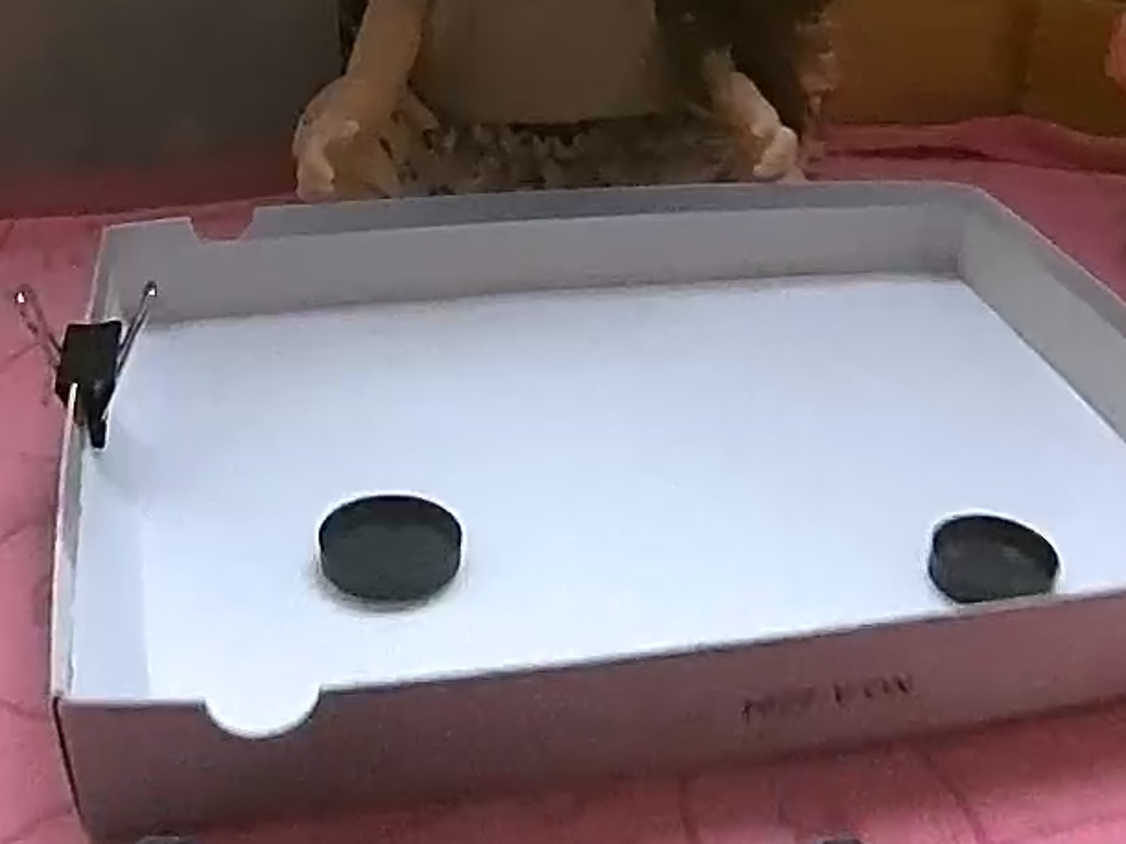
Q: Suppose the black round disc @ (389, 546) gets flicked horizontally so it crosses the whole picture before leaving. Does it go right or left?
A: Right.
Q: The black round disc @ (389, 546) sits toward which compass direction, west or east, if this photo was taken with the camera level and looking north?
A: West.
